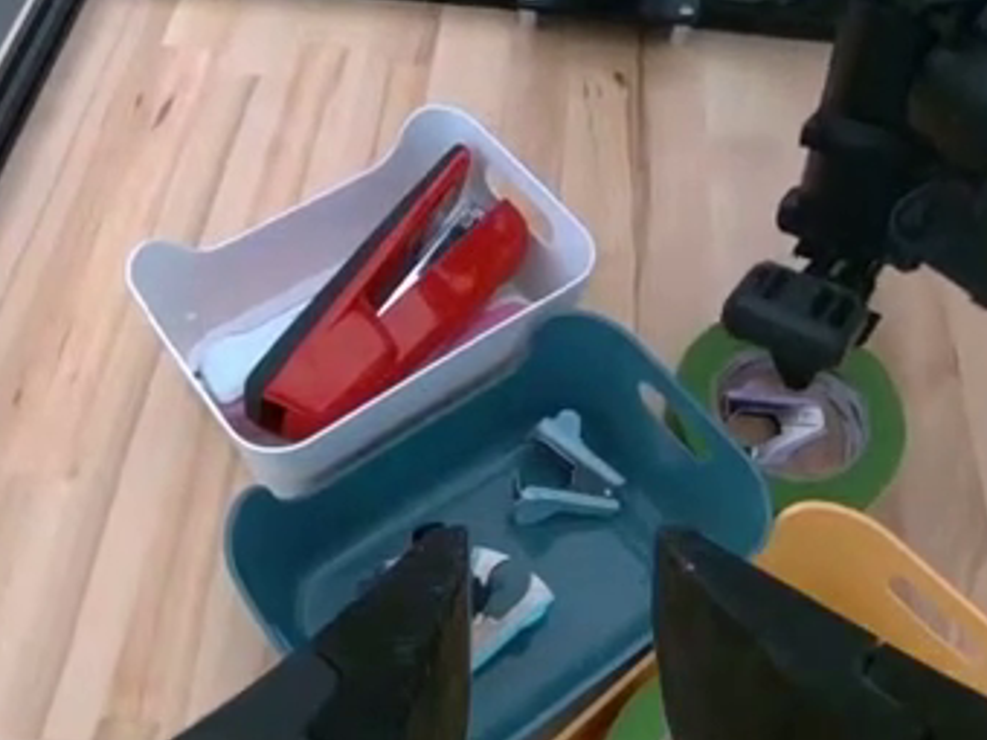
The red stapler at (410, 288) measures 0.058 meters across.
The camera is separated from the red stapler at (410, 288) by 0.451 meters.
